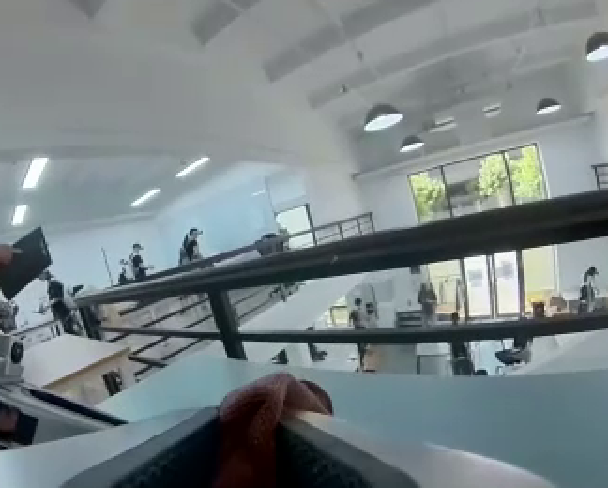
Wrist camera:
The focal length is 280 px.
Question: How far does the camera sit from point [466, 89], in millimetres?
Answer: ~5532 millimetres

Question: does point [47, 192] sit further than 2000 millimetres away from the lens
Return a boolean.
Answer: true

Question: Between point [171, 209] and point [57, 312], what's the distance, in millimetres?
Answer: ~3579 millimetres

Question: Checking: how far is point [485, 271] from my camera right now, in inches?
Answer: ~284.1 inches

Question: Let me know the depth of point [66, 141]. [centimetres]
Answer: ~172.0 centimetres

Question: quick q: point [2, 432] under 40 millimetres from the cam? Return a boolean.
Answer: false

